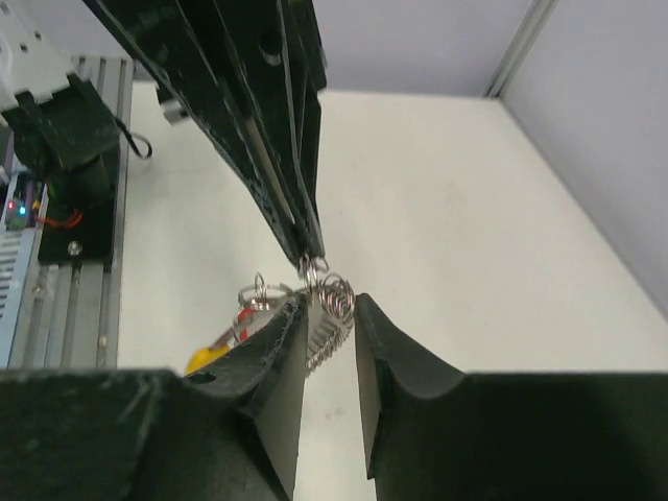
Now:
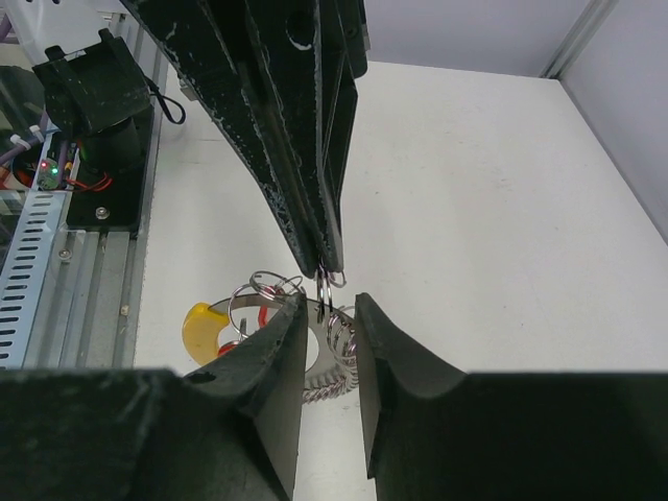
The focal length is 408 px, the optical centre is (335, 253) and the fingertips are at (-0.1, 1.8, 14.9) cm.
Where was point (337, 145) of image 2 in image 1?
[308, 151]
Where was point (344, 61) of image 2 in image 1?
[307, 77]
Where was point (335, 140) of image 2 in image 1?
[305, 146]
